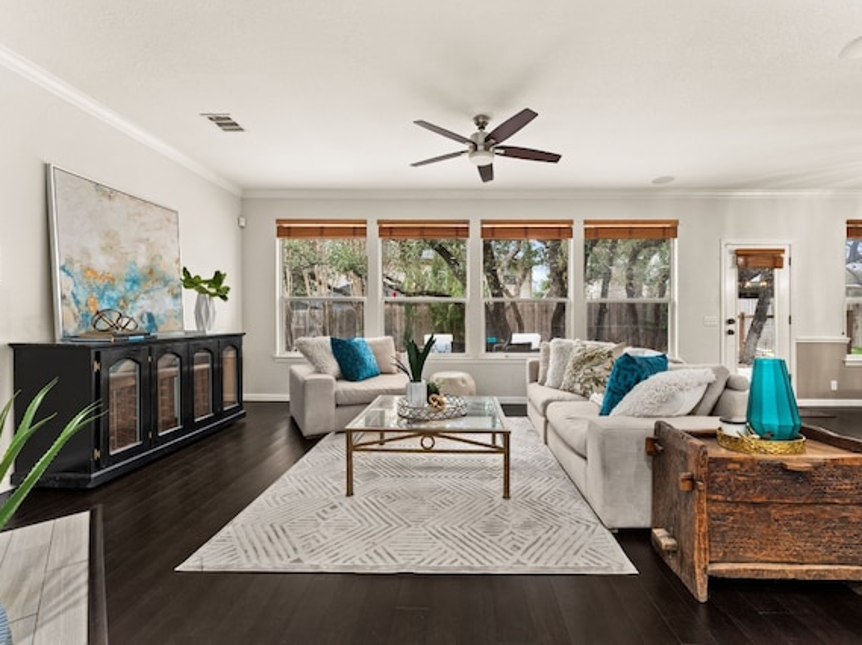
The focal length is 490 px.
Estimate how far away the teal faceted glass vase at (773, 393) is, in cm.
189.2
